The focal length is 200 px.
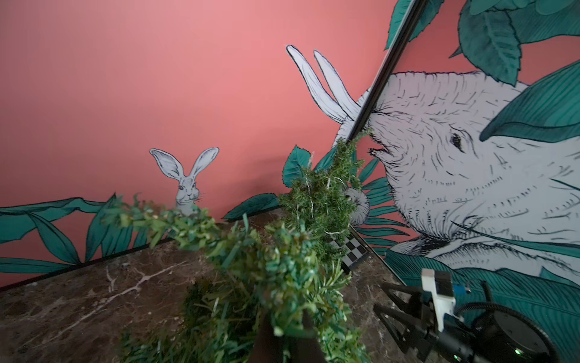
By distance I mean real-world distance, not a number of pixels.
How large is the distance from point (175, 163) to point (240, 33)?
328 millimetres

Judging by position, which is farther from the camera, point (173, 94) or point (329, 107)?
point (329, 107)

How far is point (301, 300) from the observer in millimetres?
78

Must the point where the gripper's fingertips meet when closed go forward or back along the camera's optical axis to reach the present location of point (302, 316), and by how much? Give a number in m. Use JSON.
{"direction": "back", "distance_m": 0.024}

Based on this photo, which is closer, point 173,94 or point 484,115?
point 173,94

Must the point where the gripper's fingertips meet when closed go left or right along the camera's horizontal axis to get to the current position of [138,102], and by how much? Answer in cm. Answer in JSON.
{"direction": "left", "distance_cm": 29.3}

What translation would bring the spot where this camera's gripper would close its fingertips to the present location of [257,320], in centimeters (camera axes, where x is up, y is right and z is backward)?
(-2.4, -1.5, -1.6)

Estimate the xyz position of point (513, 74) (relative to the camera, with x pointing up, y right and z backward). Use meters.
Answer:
(0.241, 0.579, -0.512)

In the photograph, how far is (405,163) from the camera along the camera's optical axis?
2.461 ft

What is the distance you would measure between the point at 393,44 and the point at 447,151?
0.389 m

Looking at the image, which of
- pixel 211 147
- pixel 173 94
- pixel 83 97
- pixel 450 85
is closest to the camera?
pixel 83 97

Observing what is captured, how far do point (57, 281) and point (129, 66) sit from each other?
1.611 feet

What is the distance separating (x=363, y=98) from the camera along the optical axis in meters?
0.807

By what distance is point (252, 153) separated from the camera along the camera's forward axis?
658 mm

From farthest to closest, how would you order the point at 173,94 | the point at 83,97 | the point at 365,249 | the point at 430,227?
the point at 365,249, the point at 430,227, the point at 173,94, the point at 83,97

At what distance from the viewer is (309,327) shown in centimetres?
6.7

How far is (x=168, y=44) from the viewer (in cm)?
38.3

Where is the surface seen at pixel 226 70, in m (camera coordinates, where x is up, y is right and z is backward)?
(0.230, -0.134, -0.470)

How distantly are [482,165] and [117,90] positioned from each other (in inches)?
35.82

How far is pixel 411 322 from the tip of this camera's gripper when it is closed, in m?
0.405

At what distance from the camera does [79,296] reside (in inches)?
18.16

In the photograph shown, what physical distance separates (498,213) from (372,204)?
0.381 m

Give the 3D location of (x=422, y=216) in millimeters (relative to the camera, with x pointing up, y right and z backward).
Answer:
(-135, 492, -726)

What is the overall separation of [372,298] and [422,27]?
0.843 meters

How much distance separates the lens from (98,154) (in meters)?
0.416

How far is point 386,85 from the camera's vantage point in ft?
2.528

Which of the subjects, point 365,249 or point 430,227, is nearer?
point 430,227
